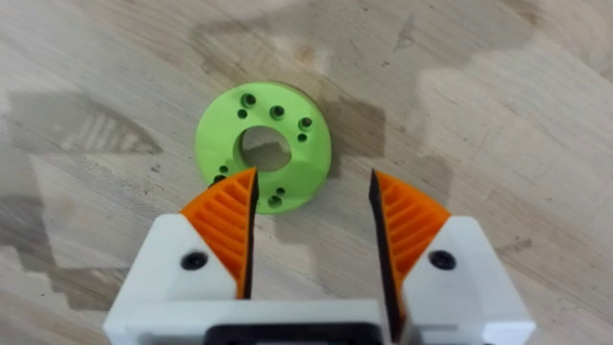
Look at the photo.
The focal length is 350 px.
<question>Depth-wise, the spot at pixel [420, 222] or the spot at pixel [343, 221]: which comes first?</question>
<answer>The spot at pixel [420, 222].</answer>
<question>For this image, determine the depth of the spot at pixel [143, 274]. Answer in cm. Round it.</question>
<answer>~11 centimetres.</answer>
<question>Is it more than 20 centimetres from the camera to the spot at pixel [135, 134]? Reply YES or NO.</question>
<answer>YES.</answer>
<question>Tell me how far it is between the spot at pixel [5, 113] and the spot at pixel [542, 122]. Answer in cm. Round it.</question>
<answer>~37 centimetres.</answer>
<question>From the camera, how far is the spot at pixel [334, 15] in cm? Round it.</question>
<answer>~22 centimetres.</answer>
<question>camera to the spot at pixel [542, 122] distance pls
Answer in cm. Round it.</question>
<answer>~23 centimetres.</answer>
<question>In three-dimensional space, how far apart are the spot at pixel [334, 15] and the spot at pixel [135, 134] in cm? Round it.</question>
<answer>~16 centimetres.</answer>
